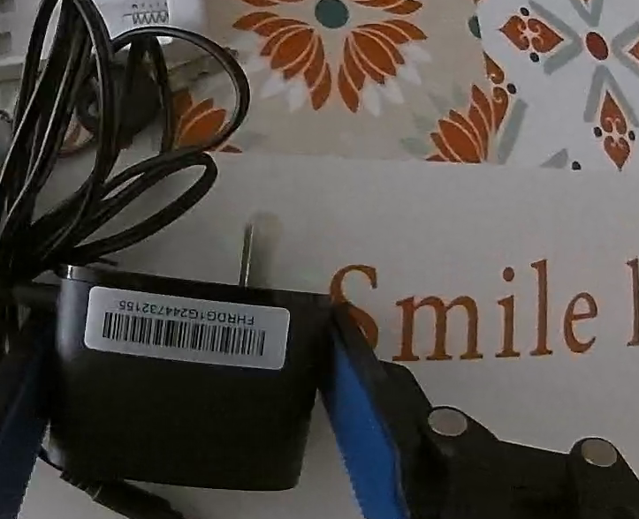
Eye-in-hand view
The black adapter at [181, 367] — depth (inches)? Approximately 3.7 in
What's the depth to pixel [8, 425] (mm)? Approximately 72 mm
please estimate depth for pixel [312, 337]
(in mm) Approximately 103 mm
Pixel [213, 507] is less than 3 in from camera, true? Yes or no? No
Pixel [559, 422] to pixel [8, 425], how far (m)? Approximately 0.133 m
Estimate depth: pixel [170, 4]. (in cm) Approximately 12.0 cm
